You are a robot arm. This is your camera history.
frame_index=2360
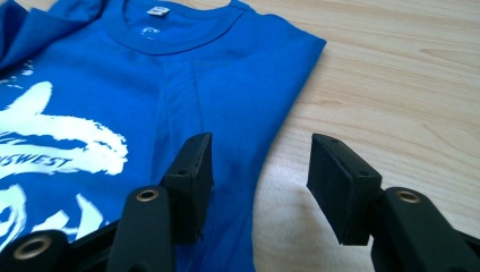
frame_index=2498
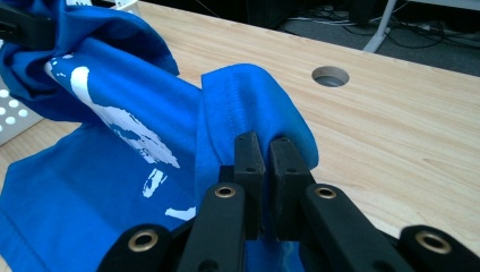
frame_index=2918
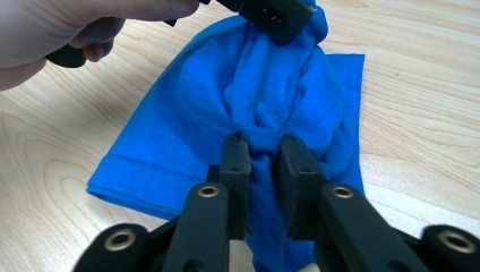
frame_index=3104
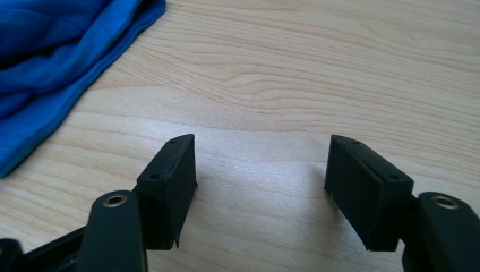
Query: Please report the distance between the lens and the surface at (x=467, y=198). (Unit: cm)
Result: 10.2
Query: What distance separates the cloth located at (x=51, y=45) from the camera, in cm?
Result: 13.9
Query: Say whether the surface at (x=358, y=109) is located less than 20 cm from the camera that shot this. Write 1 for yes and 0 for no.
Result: 1
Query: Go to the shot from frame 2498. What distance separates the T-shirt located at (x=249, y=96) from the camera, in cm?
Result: 10.8
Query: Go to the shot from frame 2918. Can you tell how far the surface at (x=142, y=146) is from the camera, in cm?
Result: 13.1
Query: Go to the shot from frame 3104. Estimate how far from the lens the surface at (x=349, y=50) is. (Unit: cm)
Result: 14.9
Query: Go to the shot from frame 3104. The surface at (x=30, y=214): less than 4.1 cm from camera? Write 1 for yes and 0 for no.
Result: 0
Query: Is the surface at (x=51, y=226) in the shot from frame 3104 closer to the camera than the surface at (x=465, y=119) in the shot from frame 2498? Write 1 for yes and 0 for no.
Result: 1
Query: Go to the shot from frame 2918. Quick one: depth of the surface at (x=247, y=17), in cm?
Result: 12.0
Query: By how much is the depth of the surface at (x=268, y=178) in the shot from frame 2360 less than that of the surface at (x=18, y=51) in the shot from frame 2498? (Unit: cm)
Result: 5.6
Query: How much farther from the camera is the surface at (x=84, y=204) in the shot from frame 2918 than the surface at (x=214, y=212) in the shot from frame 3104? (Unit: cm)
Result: 4.5
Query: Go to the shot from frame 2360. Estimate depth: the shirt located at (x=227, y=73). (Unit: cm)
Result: 15.5
